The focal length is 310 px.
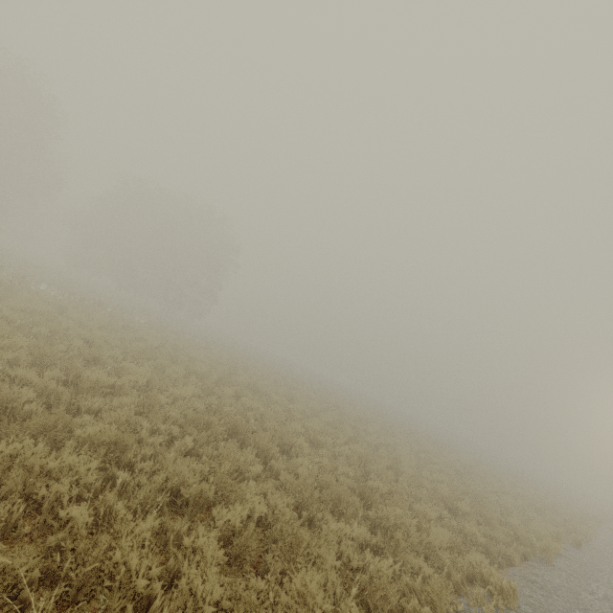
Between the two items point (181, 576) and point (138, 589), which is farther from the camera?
point (181, 576)

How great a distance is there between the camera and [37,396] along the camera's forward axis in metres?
6.01

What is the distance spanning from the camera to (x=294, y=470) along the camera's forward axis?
7.88m

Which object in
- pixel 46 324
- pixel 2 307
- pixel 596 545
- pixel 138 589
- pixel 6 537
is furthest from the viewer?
pixel 596 545

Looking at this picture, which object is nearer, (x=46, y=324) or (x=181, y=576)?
(x=181, y=576)

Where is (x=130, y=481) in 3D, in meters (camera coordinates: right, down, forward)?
(-2.74, 2.72, 4.77)

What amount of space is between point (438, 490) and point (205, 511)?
9.75 m

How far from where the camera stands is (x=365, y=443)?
46.0 feet

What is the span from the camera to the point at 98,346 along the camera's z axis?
10.7m

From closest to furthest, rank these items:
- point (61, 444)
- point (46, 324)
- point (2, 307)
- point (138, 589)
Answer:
1. point (138, 589)
2. point (61, 444)
3. point (2, 307)
4. point (46, 324)

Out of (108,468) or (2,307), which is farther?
(2,307)

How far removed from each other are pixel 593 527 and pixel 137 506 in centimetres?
2551

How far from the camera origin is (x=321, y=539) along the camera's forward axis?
4945mm

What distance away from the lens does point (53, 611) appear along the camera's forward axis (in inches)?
105

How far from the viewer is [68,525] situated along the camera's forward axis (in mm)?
3344

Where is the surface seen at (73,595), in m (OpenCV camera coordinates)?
(-2.21, 2.73, 2.90)

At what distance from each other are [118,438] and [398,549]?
216 inches

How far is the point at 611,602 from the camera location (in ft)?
23.0

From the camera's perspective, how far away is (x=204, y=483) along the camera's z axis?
188 inches
